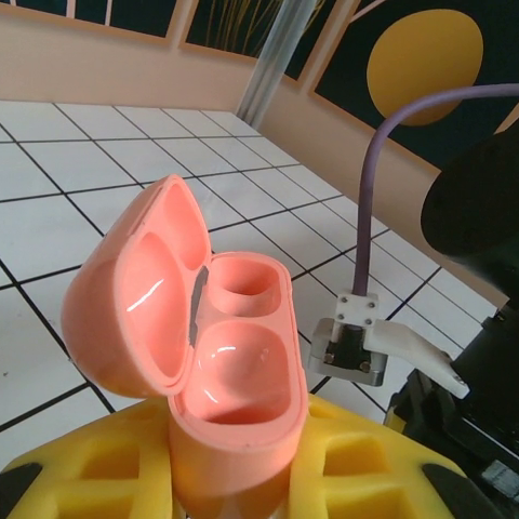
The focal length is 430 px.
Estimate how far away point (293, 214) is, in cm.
61.1
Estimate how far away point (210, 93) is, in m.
0.803
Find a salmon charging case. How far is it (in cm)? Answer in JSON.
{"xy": [189, 324], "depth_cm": 7.6}
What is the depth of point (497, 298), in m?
0.691
